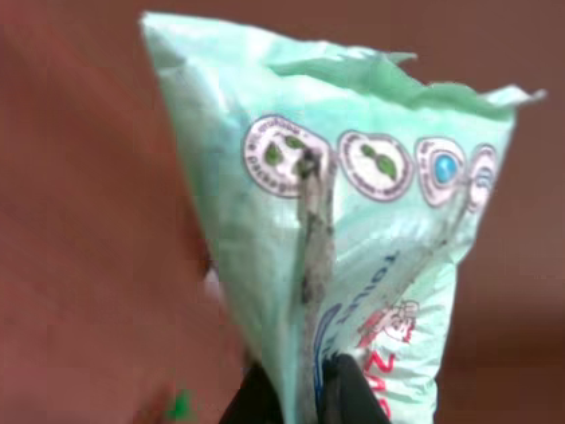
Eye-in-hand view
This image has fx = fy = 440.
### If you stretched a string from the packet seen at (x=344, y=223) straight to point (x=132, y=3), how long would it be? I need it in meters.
about 0.536 m

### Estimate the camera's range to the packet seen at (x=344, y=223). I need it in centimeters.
about 7.7 cm

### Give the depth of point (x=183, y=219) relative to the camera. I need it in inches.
about 26.0 in

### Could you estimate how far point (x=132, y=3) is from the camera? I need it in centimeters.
about 51.8 cm

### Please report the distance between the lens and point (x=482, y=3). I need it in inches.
about 17.4 in

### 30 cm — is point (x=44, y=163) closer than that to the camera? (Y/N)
N

